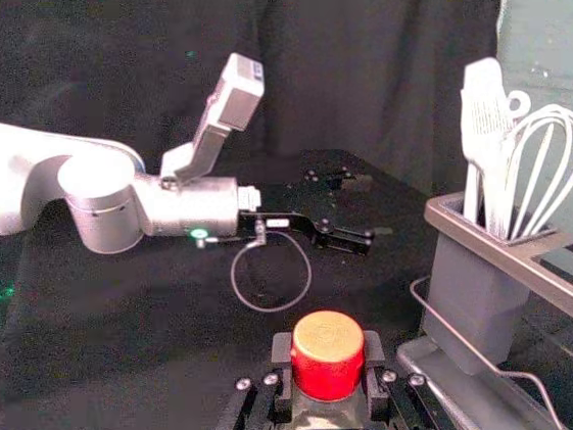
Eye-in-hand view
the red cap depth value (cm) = 13.1
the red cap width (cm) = 2.5
